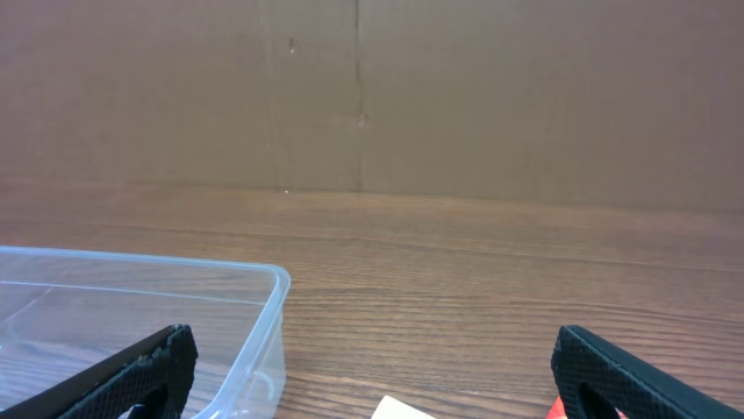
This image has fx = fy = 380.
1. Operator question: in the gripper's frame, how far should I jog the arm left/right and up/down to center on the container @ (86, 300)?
It's 25.9cm to the left and 14.8cm down.
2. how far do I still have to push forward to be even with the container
That'd be 20.2cm.
